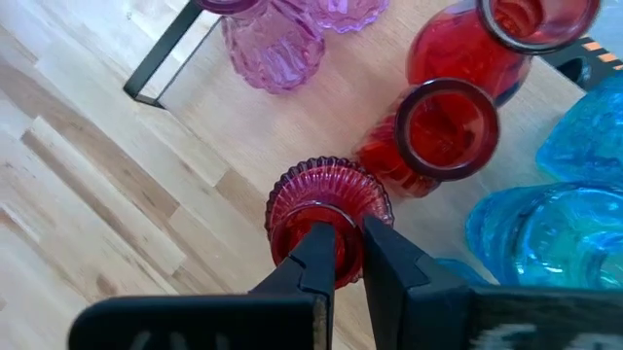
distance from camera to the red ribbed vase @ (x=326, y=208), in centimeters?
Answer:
9.8 cm
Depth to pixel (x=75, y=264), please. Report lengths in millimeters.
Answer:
414 mm
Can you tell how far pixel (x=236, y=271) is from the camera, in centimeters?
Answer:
38.9 cm
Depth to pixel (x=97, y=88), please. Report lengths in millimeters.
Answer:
408 mm
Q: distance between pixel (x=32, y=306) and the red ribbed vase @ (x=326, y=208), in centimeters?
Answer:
53.3 cm
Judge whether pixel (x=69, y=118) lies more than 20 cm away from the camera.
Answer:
yes
